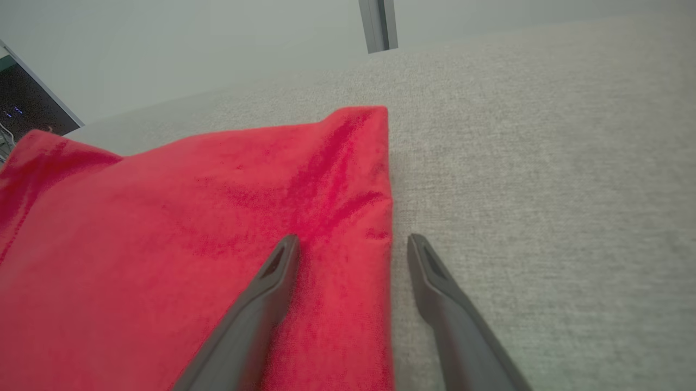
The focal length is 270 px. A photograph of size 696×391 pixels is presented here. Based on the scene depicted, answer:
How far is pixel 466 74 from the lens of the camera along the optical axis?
7.27 inches

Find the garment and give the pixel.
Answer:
(190,217)

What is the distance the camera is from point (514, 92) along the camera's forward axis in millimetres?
154

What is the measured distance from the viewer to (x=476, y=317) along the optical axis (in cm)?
7.0

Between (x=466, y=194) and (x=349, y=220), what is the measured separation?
0.167 ft

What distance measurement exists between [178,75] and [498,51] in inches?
30.65

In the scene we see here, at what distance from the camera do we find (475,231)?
0.332 feet

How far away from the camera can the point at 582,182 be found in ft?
0.34

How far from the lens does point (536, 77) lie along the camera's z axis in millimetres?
160

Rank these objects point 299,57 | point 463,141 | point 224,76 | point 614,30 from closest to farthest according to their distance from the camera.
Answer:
point 463,141 < point 614,30 < point 299,57 < point 224,76

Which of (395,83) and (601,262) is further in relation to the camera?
(395,83)

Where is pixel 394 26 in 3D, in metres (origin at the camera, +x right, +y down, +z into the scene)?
(0.092, -0.381, 0.527)

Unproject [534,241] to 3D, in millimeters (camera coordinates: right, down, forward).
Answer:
(65, 8, 93)

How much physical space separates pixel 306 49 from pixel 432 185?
1.987 feet

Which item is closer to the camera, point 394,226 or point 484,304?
point 484,304

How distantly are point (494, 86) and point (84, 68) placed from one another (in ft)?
3.42

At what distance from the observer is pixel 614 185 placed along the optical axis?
0.10 meters

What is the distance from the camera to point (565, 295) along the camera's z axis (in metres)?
0.08
